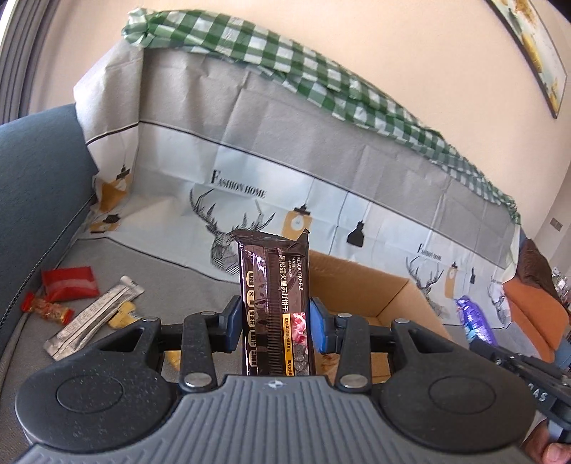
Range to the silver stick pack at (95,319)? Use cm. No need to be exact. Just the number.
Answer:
25
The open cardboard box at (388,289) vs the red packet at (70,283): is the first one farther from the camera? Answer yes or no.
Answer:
yes
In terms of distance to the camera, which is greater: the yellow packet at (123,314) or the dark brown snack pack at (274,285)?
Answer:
yellow packet
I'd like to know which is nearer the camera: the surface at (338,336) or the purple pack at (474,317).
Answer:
surface at (338,336)
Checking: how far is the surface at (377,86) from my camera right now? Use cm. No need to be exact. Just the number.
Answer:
63
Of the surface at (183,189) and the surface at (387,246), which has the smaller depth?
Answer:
surface at (183,189)
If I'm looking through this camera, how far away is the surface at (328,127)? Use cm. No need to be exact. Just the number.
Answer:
54
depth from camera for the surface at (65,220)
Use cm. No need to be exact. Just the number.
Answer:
29
